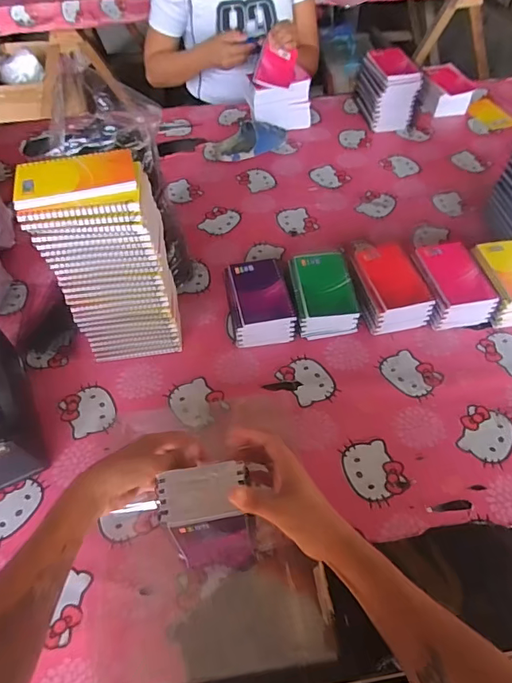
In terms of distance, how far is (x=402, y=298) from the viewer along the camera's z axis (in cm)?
71.7

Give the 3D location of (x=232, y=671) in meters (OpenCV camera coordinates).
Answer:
(-0.024, 0.345, 0.483)

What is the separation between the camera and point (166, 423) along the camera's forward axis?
0.66 metres

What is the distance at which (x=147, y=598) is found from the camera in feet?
1.72

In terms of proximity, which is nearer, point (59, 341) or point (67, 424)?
point (67, 424)

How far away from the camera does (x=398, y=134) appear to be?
112.0cm

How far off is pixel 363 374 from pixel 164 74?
1054 mm

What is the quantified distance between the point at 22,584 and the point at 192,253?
24.07 inches

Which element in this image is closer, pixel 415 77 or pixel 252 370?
pixel 252 370

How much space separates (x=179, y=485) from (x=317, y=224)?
624 mm

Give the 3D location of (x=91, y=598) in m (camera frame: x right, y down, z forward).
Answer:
(-0.187, 0.292, 0.525)

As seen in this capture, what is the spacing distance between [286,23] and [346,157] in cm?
33.8

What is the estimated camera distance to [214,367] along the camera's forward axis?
0.71 meters

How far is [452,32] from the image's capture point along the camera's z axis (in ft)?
7.50

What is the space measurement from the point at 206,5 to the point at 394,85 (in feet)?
1.71

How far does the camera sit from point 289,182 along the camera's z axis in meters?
1.00

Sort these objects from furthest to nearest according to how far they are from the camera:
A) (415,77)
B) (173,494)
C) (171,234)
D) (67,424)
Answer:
1. (415,77)
2. (171,234)
3. (67,424)
4. (173,494)

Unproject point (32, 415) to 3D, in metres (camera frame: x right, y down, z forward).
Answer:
(-0.315, 0.104, 0.651)

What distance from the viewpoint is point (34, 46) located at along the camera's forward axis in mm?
2312

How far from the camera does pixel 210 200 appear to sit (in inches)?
38.32

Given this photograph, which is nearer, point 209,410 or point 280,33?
point 209,410

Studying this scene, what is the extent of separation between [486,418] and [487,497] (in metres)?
0.12

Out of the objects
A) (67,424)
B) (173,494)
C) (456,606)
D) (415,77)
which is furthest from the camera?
(415,77)
